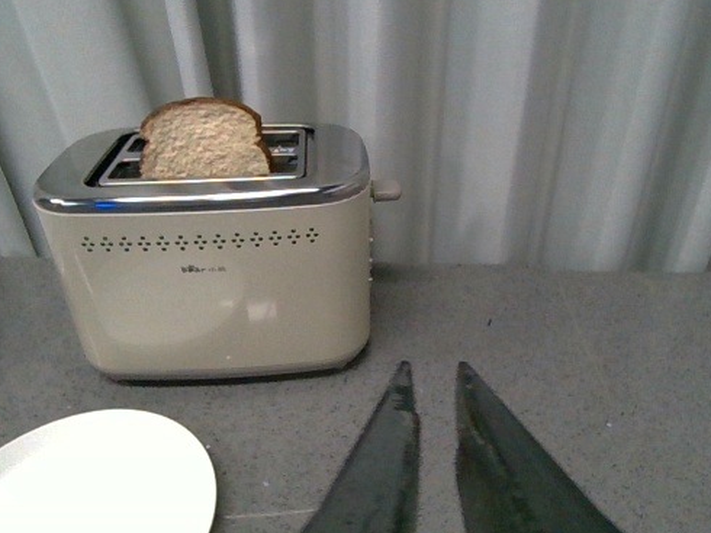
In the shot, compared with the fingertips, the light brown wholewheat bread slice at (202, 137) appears higher.
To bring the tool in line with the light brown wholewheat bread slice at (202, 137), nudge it left.
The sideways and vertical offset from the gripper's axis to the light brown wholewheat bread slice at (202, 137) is 14 cm to the left and 8 cm down.
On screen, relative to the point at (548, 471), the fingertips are higher.
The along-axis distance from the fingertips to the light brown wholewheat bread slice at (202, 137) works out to 35 cm.
